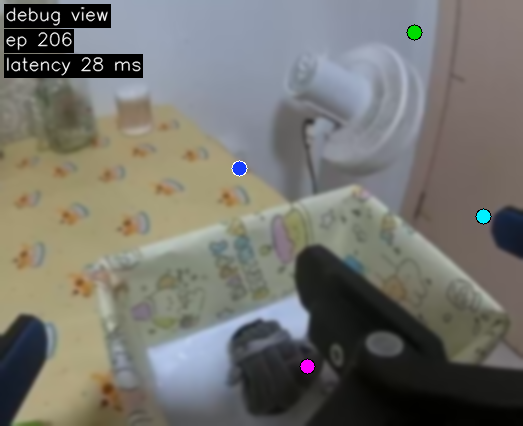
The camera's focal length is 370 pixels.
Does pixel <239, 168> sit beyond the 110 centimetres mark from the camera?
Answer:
No.
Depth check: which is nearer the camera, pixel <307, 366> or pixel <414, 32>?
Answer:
Pretty sure it's pixel <307, 366>.
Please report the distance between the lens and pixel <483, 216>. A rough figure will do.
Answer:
About 106 centimetres from the camera.
